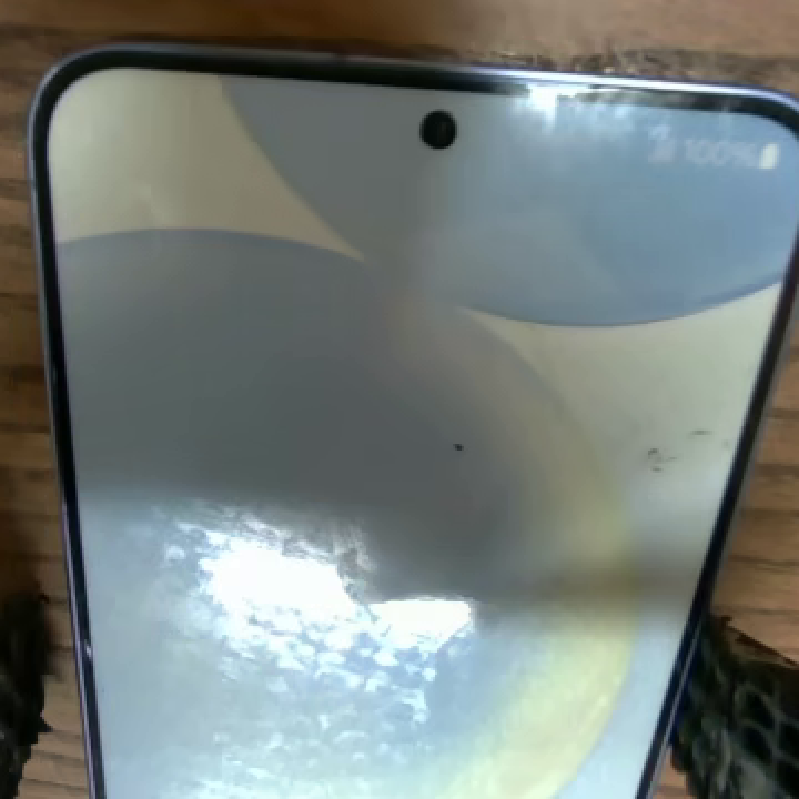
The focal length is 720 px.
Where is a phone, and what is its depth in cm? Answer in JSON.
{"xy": [425, 278], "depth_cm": 7.5}
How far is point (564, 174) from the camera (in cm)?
7.2
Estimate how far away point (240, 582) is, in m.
0.088
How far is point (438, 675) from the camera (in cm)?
9.3
